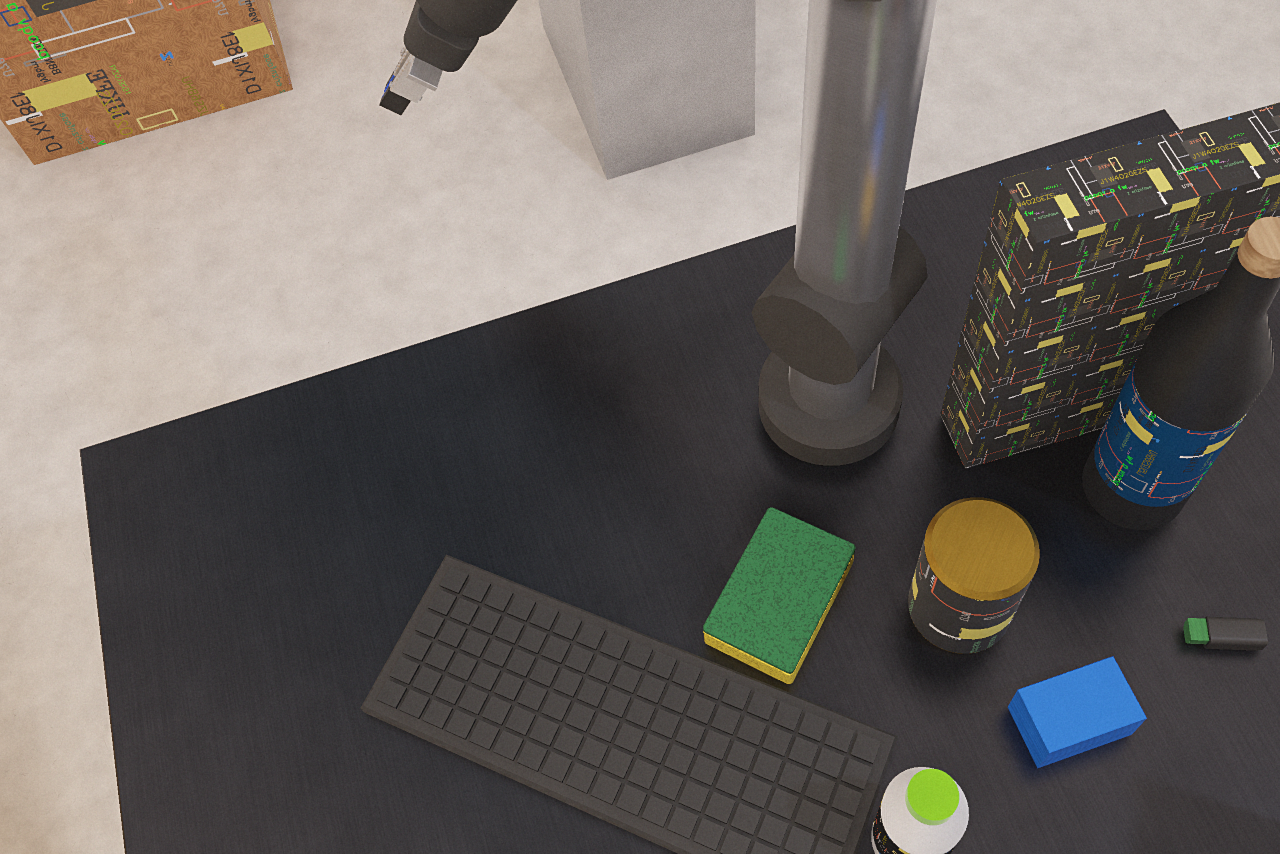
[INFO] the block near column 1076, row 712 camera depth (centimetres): 84
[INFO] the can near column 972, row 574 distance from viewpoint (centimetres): 81
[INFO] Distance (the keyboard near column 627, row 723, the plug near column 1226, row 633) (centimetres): 42
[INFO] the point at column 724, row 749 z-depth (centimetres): 86
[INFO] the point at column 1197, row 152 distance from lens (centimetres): 75
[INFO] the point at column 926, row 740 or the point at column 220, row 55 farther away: point at column 220, row 55
